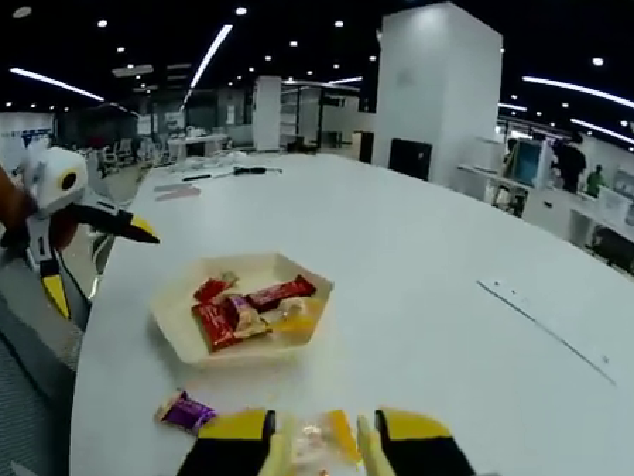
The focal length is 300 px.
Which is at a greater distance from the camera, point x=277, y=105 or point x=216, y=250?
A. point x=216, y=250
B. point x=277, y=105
B.
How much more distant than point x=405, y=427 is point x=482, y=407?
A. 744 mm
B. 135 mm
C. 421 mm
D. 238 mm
B.
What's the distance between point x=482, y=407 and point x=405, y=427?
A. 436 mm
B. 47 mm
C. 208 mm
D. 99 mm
C.
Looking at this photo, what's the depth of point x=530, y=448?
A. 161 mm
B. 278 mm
A.
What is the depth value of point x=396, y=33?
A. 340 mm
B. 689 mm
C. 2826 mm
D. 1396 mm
C.
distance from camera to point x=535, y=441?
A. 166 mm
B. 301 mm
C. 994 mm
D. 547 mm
A.
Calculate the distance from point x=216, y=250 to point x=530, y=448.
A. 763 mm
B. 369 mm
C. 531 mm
C.
